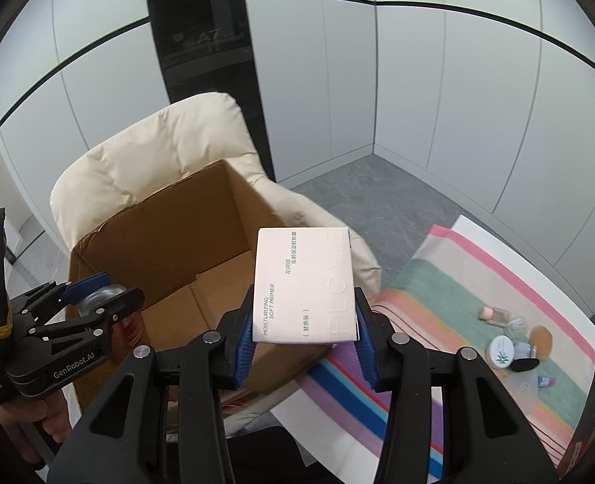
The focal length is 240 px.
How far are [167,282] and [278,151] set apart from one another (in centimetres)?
90.7

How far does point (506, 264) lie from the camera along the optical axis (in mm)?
352

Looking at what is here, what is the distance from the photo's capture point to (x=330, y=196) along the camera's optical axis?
126.0 centimetres

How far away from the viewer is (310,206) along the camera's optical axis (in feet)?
1.34

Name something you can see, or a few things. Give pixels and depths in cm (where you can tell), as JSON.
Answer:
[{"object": "dark pillar", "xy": [208, 64], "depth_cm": 67.8}, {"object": "striped cloth", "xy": [437, 289], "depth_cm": 35.3}, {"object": "pale pink primer box", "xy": [304, 284], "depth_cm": 9.7}, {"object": "round white jar", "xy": [501, 350]}, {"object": "brown puff", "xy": [539, 336]}, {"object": "white table", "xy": [518, 265]}]

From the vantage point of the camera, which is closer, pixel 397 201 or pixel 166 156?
pixel 166 156

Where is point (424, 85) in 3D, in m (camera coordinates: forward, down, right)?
(0.892, -0.792, 0.648)

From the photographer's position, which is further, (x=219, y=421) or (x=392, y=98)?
(x=392, y=98)

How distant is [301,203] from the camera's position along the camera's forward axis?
1.363 ft

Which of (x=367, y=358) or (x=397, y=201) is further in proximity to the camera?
(x=397, y=201)

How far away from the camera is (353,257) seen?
353 millimetres

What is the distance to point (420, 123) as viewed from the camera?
1.06m

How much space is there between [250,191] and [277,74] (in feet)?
2.83

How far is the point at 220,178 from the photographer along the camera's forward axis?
352 millimetres

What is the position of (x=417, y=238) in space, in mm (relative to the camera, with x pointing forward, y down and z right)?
(1006, -13, 556)

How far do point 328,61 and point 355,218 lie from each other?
80.7 centimetres

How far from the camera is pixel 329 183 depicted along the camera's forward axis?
1.33 meters

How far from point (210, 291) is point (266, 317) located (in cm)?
38.1
